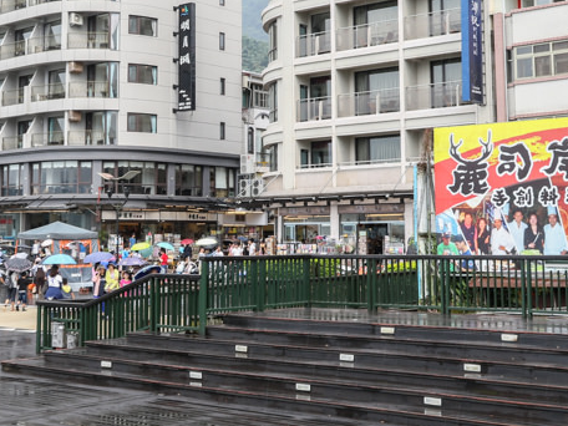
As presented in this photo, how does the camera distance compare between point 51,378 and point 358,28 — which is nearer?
point 51,378

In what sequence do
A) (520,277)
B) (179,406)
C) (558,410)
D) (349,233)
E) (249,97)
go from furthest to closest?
(249,97), (349,233), (520,277), (179,406), (558,410)

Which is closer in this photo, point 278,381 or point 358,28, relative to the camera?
point 278,381

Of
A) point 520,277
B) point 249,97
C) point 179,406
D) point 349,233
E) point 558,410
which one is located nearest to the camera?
point 558,410

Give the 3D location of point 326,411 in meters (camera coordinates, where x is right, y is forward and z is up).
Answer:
(0.57, 12.04, -2.64)

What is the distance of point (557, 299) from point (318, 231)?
2699cm

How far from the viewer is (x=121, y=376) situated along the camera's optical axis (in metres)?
14.6

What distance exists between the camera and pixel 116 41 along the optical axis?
2042 inches

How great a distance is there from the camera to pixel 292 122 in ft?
141

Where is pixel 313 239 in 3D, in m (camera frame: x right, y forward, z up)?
(1.34, 41.24, -1.22)

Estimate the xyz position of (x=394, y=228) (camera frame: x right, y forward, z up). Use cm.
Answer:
(486, 3945, -67)

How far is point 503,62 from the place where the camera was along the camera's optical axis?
118 ft

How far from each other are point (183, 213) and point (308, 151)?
1269cm

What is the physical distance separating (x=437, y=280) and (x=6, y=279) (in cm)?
2404

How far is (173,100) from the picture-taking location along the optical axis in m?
54.0

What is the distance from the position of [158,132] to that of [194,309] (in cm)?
3805

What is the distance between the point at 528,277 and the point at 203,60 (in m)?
43.2

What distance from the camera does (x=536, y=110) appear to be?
3561cm

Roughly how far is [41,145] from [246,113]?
45.7 ft

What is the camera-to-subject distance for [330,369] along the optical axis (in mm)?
13053

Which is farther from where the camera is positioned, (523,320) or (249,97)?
(249,97)

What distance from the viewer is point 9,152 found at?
178ft

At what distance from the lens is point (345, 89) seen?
4188 cm
